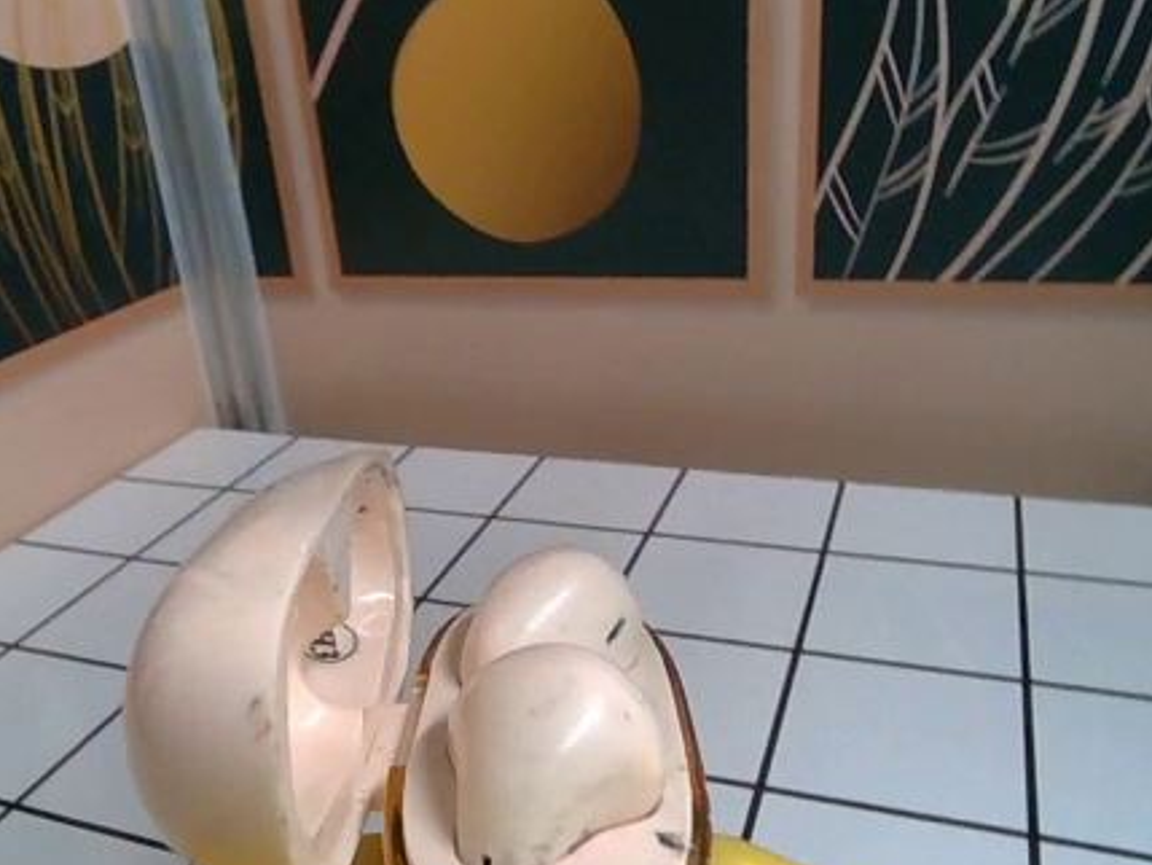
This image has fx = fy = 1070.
A curtain drawn sideways across the camera's view hides the earbud at column 551, row 732 sooner than the lid. Was it drawn from the right or left?
=> right
Does hugging the right side of the frame give more or less clearance from the lid than hugging the left side?
=> more
